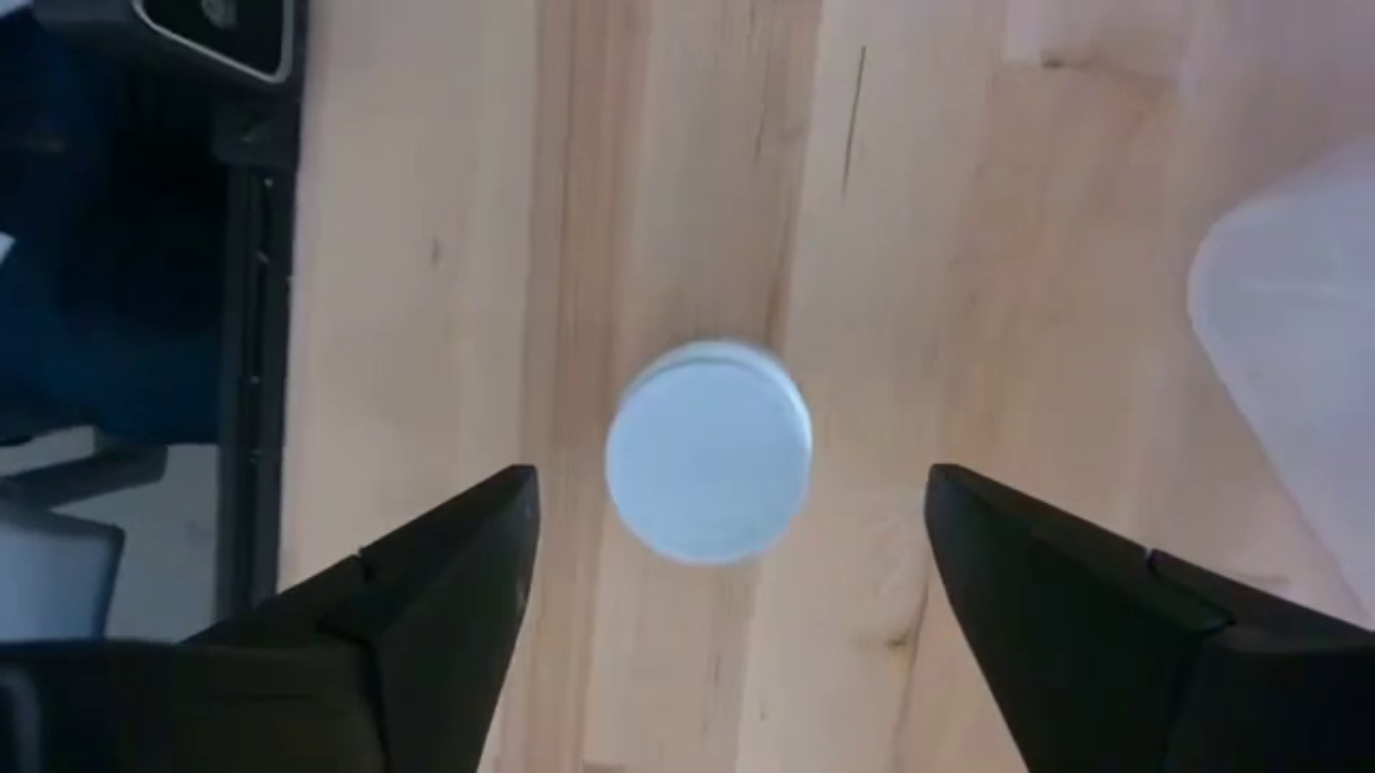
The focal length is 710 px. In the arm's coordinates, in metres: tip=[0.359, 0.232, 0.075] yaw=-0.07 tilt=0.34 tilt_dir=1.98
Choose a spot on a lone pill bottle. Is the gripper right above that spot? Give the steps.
Lone pill bottle: at (710, 454)
Spot straight below the gripper: (757, 488)
Gap right in the picture ≈ -0.008 m
Gap up in the picture ≈ 0.006 m
Picture right, in the arm's axes = (cos(yaw), sin(yaw)) = (cos(-0.07), sin(-0.07)) = (0.998, -0.070)
Picture up, in the arm's axes = (-sin(yaw), cos(yaw)) = (0.070, 0.998)
Move = gap right × picture right + gap up × picture up = -0.008 × (0.998, -0.070) + 0.006 × (0.070, 0.998) = (-0.008, 0.007) m
Goal = tip + move = (0.359, 0.232) + (-0.008, 0.007) = (0.351, 0.239) m
Length of the move = √((-0.008)² + 0.007²) = 0.011 m
Lined up (within 0.02 m)? 0.011 < 0.02, so yes
